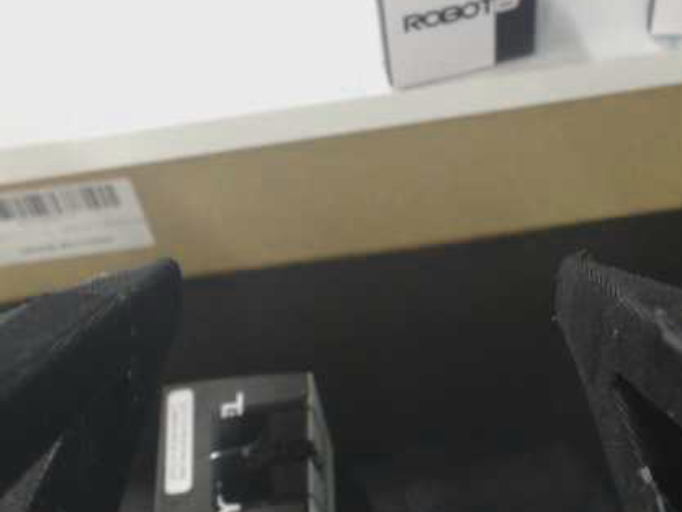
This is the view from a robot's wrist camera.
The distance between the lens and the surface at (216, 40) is 36.1 centimeters.
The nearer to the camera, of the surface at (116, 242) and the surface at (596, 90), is the surface at (596, 90).
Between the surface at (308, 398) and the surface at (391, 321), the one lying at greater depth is the surface at (391, 321).
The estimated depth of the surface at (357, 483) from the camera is 37.5 centimeters.
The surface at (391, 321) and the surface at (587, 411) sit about 8.3 centimeters from each other.
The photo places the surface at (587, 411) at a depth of 38.3 centimeters.
